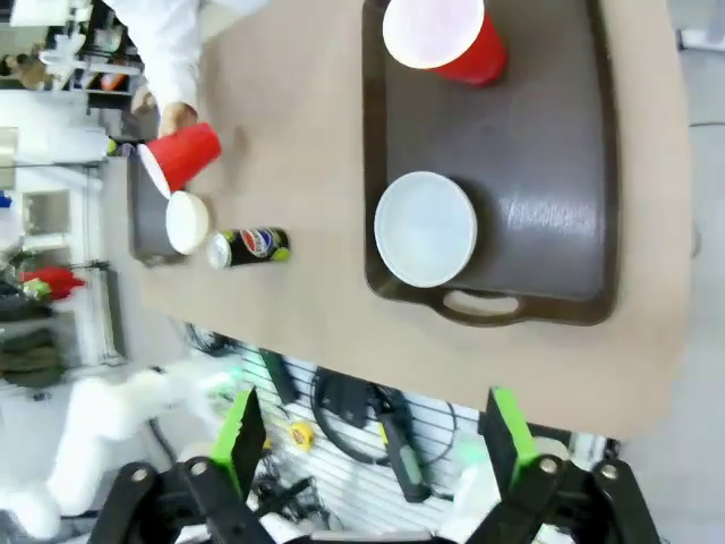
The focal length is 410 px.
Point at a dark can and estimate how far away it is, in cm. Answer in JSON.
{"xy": [250, 246], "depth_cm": 54.6}
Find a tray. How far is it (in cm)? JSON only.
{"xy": [527, 142], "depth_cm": 37.9}
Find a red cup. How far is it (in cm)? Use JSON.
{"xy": [175, 158], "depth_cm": 53.2}
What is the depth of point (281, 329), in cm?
64.9
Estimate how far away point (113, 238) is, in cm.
337.9
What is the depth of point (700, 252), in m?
0.901
